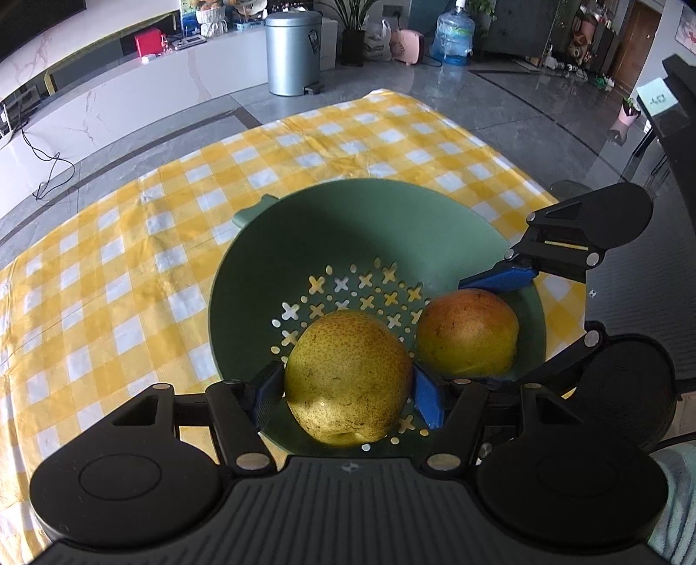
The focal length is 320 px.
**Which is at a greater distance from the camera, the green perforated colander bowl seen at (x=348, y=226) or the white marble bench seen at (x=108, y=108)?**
The white marble bench

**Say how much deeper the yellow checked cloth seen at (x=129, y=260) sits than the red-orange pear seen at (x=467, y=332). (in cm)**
10.5 centimetres

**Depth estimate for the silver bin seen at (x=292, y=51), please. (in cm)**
111.3 centimetres

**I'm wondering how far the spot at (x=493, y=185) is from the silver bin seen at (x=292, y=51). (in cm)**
124.3 centimetres

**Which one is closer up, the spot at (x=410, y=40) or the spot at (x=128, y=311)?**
The spot at (x=128, y=311)

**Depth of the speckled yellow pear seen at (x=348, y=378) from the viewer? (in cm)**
12.2 centimetres

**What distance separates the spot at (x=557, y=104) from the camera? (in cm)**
177.2 centimetres

